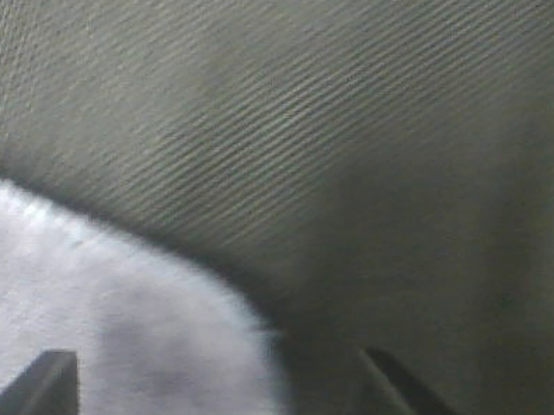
Work out how far point 509,247 is from the camera's viewpoint. Roughly is fine. Write numbers in words. One hundred fifty-two millimetres.
Please give distance of point 70,387 from point 509,247. Roughly is fine. Write numbers in words. Ninety-four millimetres.
Depth-wise, how much farther is point 101,307 than point 70,387? Roughly is fine. Write numbers in words. Thirty millimetres.
Estimate the true distance between point 547,156 and point 101,307. Roughly is fine. Write numbers in words. Ninety-eight millimetres.
Estimate the distance that separates point 66,292 and point 417,117. Roughly is fine. Write numbers in words. Eighty-one millimetres.
How far does the camera sit from point 417,117? Roughly is fine. Write numbers in words. One hundred fifty-one millimetres.
